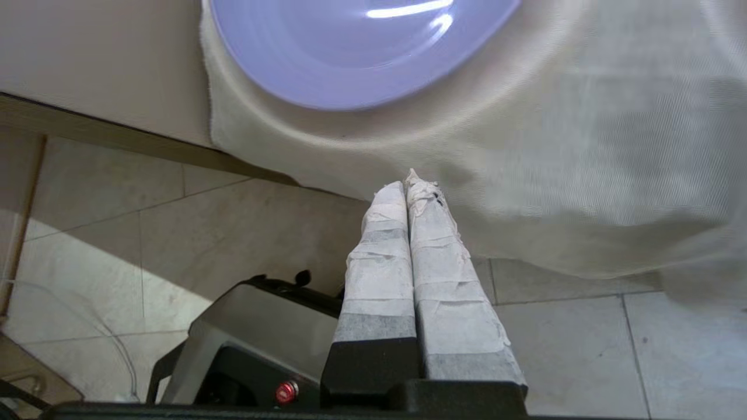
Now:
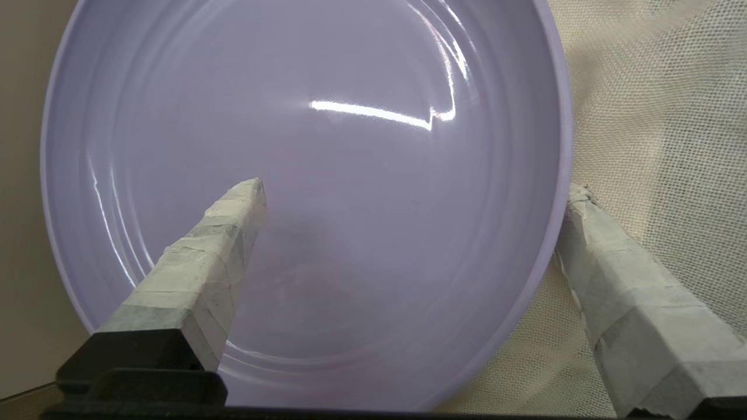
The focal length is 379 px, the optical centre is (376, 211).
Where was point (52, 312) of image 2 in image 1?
[181, 81]
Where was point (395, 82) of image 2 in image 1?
out of view
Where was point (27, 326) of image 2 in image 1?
[167, 82]
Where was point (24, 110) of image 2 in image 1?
out of view
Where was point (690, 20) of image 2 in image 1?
out of view
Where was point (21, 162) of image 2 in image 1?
out of view
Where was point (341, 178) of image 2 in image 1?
out of view
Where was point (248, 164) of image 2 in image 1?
out of view
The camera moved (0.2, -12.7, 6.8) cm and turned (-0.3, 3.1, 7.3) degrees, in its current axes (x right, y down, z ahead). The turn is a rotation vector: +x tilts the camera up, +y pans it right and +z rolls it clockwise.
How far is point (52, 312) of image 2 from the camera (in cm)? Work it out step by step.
Match in image 1: (181, 81)
Lens distortion: small
Corrected for the turn = (181, 81) rotated by (0.3, -3.1, -7.3) degrees = (138, 103)
Shift in y = 103 - 312 = -209 px
Pixels from centre = 103 - 211 = -108 px
Depth = (focal length × move down - pixels from centre × move ahead) / shift = (379 × (-12.7) - (-108) × 6.8) / (-209) = (-4813.3 - (-734.4)) / (-209) = -4078.9 / (-209) = 19.5 cm
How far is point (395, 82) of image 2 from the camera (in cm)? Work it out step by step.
Match in image 1: out of view, so can't triangulate
Depth by eye ≈ 13.3 cm
